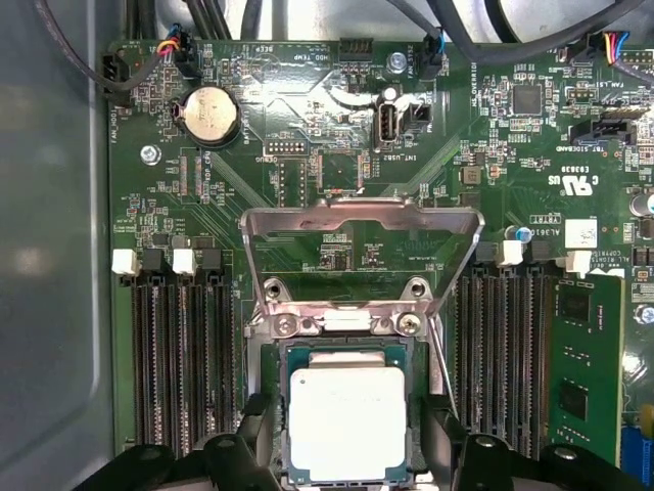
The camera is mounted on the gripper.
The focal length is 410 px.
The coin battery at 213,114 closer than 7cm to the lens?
no
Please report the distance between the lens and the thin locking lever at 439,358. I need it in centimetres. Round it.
16cm
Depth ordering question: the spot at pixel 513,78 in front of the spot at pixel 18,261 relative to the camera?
no
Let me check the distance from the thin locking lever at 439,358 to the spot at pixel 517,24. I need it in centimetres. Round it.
14cm
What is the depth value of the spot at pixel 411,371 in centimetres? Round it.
15cm
